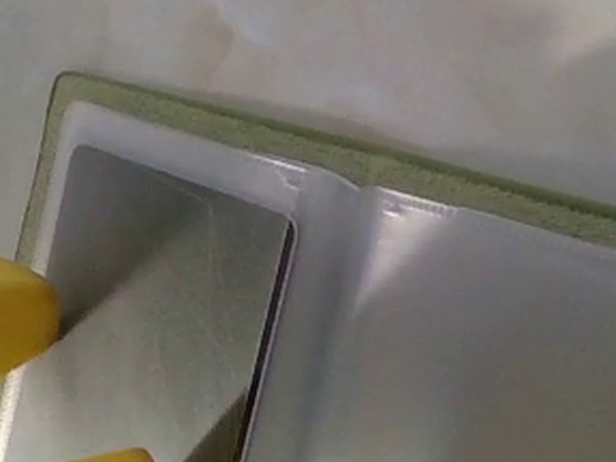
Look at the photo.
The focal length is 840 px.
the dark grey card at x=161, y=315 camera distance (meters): 0.15
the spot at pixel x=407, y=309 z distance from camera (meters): 0.12
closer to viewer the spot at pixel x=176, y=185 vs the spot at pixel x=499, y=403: spot at pixel x=499, y=403
